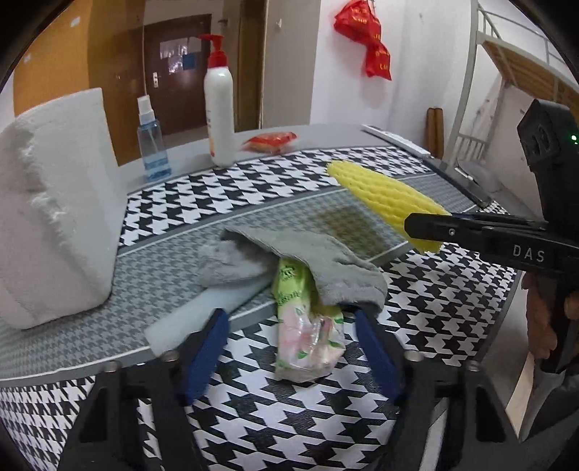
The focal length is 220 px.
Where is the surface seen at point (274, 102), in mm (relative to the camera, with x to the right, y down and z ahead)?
(-133, -1213, 1516)

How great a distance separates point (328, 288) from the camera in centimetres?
12.1

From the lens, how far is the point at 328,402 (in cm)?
10.6

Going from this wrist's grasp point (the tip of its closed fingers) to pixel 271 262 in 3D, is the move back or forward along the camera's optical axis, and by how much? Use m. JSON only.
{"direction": "forward", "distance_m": 0.024}

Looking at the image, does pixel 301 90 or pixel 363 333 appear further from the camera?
pixel 301 90

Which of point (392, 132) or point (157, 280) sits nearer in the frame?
point (157, 280)

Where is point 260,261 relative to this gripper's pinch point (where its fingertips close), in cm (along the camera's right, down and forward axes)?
(-2.1, -2.8, 2.2)

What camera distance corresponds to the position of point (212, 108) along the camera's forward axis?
9.08 inches

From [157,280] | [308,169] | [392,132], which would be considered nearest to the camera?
[157,280]

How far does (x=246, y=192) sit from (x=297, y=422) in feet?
0.755

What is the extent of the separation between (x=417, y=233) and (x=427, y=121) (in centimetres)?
232.8

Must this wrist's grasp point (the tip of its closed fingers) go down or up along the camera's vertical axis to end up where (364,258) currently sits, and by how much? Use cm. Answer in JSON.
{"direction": "up", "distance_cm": 2.9}

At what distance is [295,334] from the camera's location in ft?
0.343

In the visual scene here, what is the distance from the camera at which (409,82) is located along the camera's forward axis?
123.8 centimetres

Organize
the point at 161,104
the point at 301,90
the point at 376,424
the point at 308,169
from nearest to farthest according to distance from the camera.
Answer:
1. the point at 376,424
2. the point at 308,169
3. the point at 301,90
4. the point at 161,104

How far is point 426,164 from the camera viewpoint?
1.226ft

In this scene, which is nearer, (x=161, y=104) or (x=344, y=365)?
(x=344, y=365)

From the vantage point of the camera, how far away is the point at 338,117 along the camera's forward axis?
128.4 centimetres

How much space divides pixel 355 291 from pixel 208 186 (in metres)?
0.217

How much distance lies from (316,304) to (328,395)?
2.20 inches

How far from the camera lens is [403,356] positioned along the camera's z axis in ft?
0.240

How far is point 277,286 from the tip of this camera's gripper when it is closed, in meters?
0.018

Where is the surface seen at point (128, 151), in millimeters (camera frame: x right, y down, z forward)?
(-1402, -863, 1398)

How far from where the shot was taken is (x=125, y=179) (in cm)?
28.1

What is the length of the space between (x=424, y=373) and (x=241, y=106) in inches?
113.99

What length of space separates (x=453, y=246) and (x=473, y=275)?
4.4 centimetres

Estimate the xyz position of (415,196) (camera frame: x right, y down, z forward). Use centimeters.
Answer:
(9.8, -4.3, 15.2)
